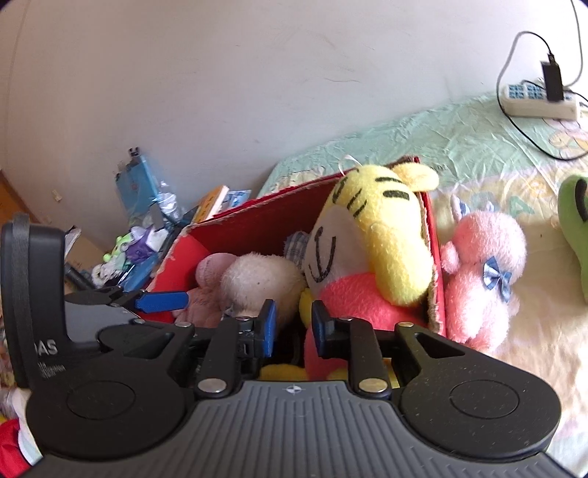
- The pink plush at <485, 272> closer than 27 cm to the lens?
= Yes
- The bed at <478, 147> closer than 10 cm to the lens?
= No
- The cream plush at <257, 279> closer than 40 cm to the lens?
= Yes
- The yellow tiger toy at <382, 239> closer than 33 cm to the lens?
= Yes
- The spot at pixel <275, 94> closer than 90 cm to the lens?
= Yes
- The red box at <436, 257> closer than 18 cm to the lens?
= Yes
